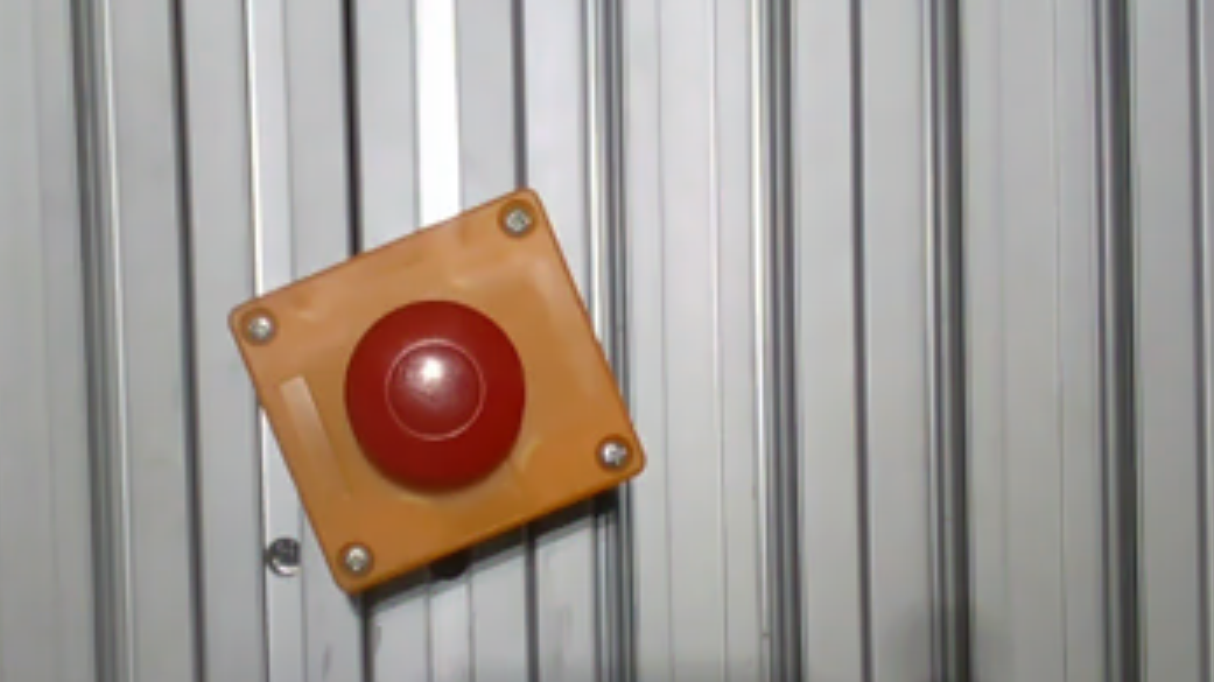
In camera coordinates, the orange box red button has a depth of 13.5 inches.
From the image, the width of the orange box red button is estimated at 3.0 inches.
